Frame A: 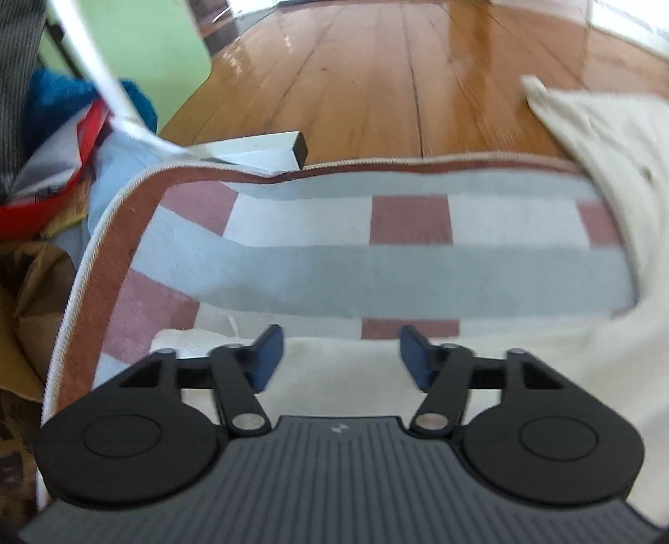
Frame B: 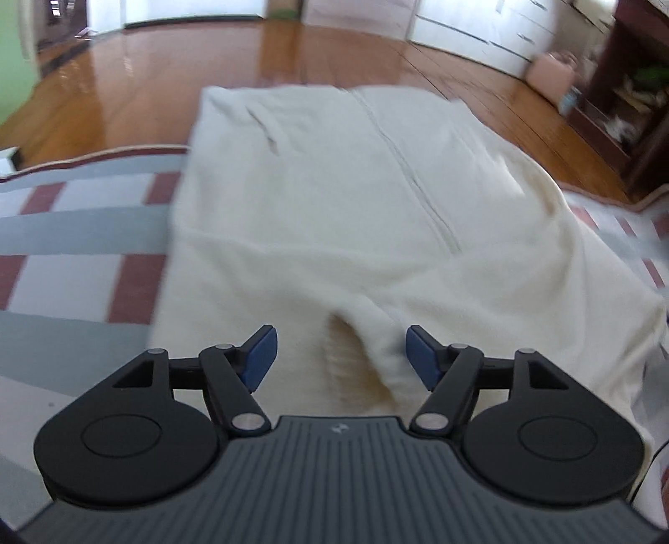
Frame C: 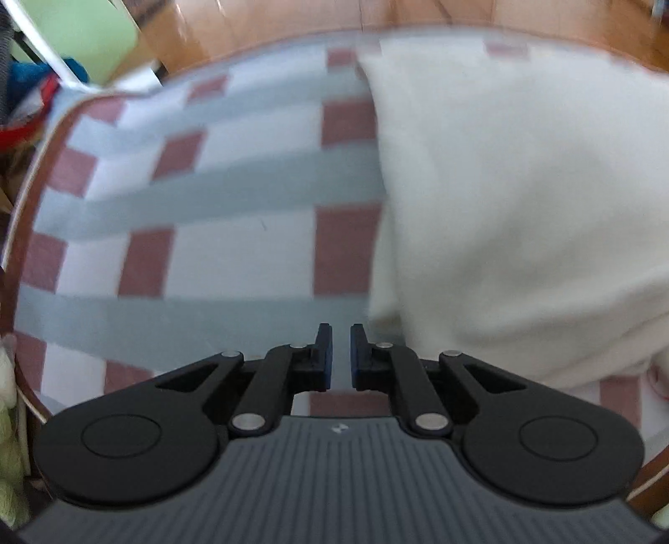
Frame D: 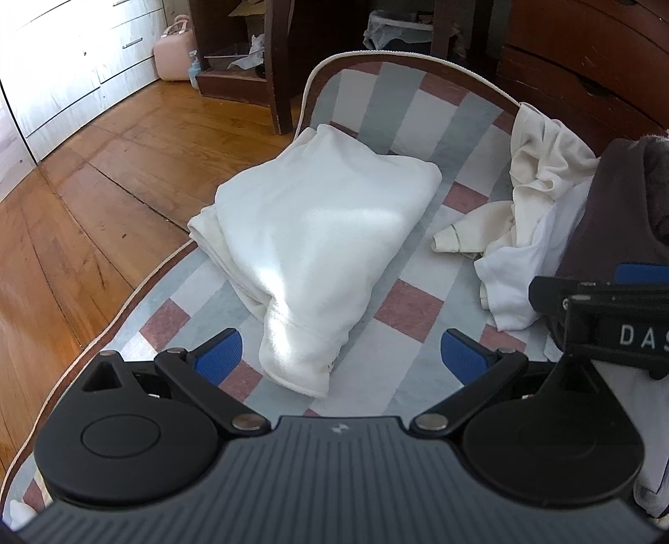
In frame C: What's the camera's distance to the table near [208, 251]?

approx. 0.228 metres

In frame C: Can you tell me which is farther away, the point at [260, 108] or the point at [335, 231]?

the point at [260, 108]

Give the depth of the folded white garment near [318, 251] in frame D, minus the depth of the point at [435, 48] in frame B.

-0.710 metres

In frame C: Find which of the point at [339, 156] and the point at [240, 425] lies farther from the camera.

the point at [339, 156]

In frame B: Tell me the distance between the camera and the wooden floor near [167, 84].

approx. 0.441 metres

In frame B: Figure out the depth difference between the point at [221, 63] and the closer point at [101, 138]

approx. 0.209 metres

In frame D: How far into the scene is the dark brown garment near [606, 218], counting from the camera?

approx. 0.254 metres

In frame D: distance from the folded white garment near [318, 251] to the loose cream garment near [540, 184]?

approx. 0.290 metres

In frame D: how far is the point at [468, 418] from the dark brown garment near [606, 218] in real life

approx. 0.346 metres

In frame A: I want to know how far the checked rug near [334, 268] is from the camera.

approx. 0.248 metres

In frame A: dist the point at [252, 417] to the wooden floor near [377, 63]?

approx. 0.596 metres

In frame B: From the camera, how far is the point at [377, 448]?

approx. 0.052 metres

